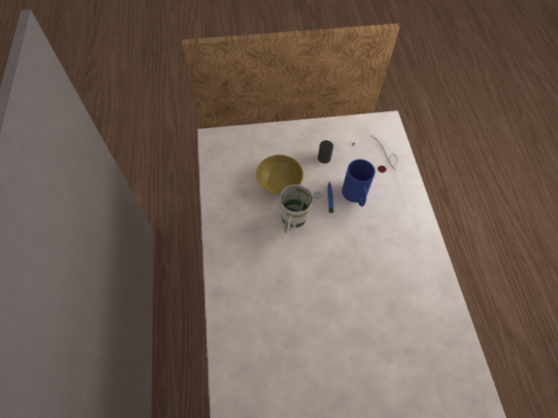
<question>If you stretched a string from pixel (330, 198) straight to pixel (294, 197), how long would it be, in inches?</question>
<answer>4</answer>
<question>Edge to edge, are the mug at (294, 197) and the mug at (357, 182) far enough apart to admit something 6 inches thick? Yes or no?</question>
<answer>No</answer>
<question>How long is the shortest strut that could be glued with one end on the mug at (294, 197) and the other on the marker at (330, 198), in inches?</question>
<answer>2</answer>
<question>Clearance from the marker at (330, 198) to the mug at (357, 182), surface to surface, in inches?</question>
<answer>1</answer>
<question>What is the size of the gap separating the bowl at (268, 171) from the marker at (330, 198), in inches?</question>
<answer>3</answer>
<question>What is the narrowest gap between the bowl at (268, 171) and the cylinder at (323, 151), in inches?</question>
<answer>3</answer>
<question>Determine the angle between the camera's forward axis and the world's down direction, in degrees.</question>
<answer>29</answer>
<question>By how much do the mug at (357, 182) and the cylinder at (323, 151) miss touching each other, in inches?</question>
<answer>3</answer>
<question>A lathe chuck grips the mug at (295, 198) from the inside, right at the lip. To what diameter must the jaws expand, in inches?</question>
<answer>3</answer>
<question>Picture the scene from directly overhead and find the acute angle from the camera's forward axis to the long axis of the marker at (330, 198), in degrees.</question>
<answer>1</answer>
